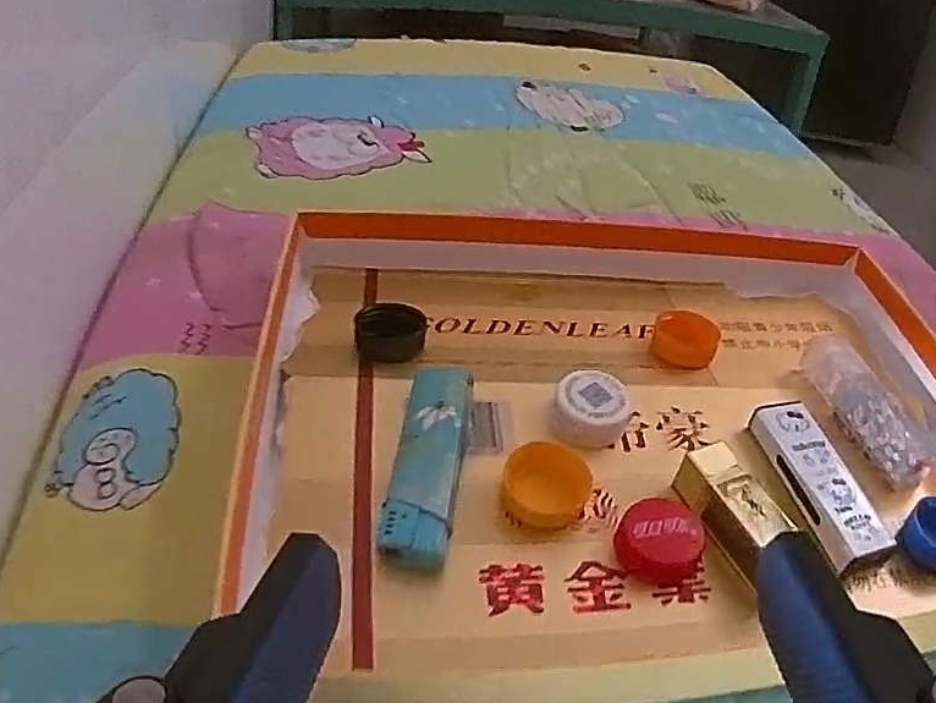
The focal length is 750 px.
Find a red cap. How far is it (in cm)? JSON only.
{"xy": [660, 538], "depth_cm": 23.9}
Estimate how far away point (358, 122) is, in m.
0.513
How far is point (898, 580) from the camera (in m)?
0.252
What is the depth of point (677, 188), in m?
0.493
